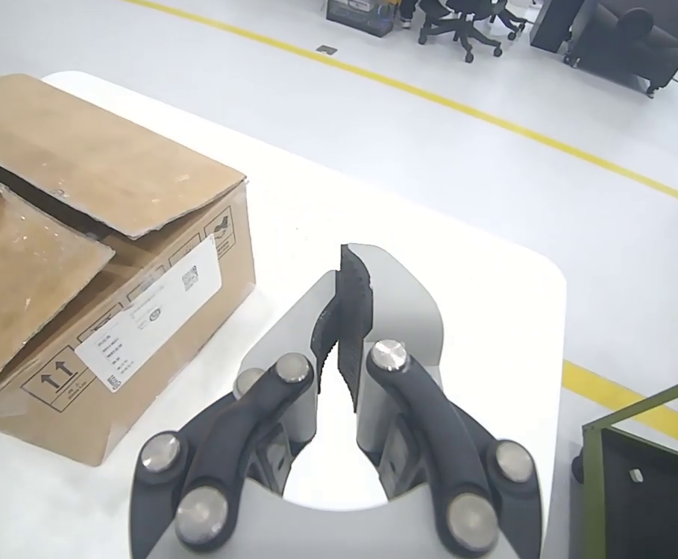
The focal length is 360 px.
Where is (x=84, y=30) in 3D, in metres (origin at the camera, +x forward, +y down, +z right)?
(2.078, -1.512, -1.560)

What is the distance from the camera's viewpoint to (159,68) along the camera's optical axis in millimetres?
1911

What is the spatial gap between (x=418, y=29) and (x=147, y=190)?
316.9 centimetres

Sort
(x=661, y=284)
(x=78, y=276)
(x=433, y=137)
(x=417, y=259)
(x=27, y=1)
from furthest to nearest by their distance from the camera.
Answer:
1. (x=27, y=1)
2. (x=433, y=137)
3. (x=661, y=284)
4. (x=417, y=259)
5. (x=78, y=276)

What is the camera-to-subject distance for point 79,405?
0.253 m

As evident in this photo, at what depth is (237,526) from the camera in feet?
0.192

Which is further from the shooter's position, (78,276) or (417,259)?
(417,259)

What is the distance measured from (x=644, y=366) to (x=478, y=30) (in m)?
2.758

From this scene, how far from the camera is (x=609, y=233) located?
155.7cm

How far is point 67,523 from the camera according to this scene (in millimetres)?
281

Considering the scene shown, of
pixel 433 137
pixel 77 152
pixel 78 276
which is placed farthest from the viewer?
pixel 433 137

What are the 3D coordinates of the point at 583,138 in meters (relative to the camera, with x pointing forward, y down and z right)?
(2.054, -0.837, 1.447)

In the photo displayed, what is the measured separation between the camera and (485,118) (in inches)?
79.41

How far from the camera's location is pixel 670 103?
2.645 meters

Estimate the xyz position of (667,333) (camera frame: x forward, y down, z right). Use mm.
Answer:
(1261, 206, 1221)

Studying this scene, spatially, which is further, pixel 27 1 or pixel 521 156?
pixel 27 1

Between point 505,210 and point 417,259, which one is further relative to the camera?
point 505,210

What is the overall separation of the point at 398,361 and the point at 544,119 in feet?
8.461

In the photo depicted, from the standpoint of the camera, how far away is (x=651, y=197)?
1.785 m

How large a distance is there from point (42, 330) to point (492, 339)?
0.427 metres

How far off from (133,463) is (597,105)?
316.2 centimetres

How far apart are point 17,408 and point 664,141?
3.239 metres

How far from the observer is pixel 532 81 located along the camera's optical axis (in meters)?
2.428
